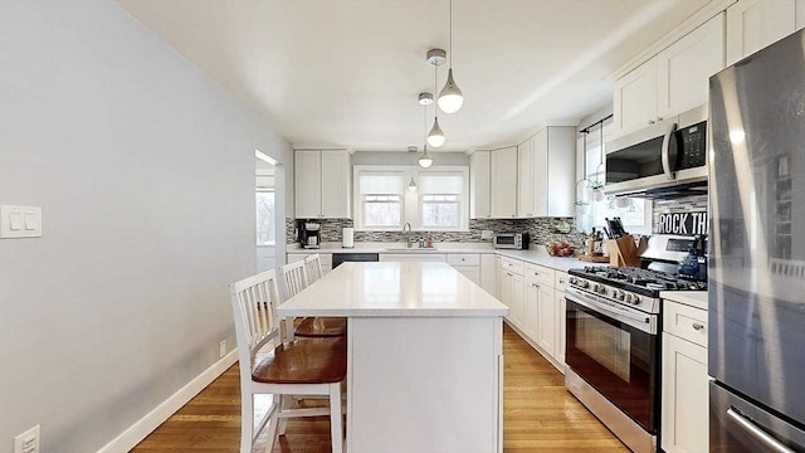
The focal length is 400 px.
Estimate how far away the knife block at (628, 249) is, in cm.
286.5
